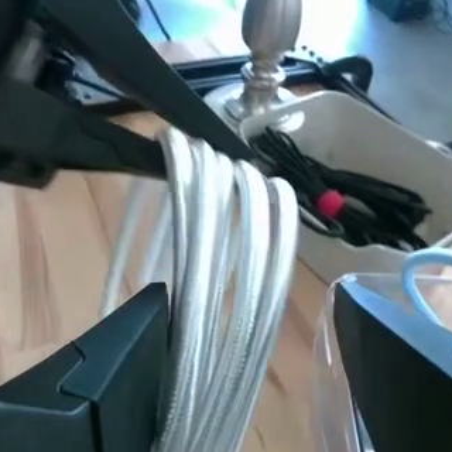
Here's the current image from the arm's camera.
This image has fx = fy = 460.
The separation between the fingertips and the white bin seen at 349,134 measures 382 millimetres.
